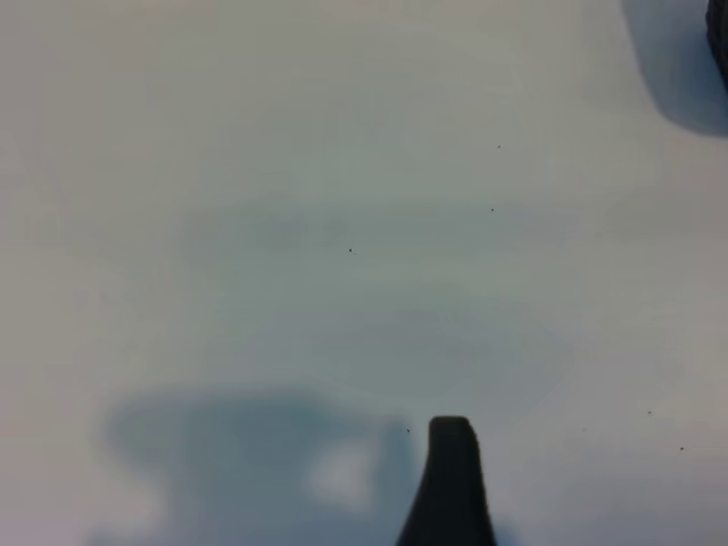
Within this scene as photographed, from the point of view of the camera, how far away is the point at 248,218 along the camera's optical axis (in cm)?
35.5

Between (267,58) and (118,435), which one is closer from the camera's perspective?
(118,435)

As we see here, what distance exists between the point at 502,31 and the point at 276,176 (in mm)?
205

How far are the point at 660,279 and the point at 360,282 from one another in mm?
167

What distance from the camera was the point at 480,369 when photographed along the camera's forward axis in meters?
0.304

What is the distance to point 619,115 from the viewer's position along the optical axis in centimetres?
39.1

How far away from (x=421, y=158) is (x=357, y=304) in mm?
109

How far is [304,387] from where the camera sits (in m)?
0.302

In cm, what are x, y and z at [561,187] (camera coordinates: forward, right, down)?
(36.0, 11.6, -4.3)

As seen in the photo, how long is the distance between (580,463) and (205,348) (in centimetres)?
19.7

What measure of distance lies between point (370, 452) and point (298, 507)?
41 mm

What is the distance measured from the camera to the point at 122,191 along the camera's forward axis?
0.368 meters

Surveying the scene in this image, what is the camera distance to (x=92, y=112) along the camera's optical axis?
0.402 meters

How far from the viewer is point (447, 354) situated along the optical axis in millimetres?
309

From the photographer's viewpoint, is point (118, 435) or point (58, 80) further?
point (58, 80)

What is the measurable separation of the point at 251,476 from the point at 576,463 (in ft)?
0.506

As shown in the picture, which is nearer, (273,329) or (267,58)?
(273,329)

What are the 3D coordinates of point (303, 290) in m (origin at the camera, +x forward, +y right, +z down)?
(0.330, -0.038, 0.018)

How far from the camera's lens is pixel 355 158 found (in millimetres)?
376

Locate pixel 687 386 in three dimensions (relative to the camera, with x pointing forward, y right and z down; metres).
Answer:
(0.298, 0.159, 0.065)

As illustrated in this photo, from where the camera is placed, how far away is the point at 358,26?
44.0 centimetres
